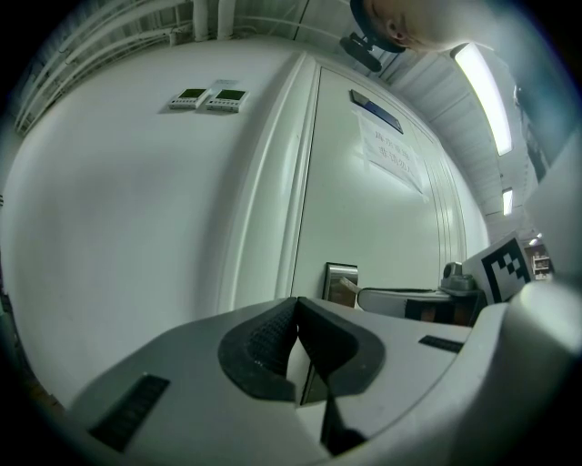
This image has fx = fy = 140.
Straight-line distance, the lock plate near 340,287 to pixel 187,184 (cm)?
32.9
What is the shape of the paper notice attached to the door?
Roughly rectangular
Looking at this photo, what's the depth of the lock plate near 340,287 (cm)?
23.4
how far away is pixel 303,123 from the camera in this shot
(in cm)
28.0
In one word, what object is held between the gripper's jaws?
Nothing
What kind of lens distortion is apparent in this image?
Strong fisheye distortion
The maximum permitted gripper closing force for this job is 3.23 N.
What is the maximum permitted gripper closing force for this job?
The maximum permitted gripper closing force is 3.23 N.
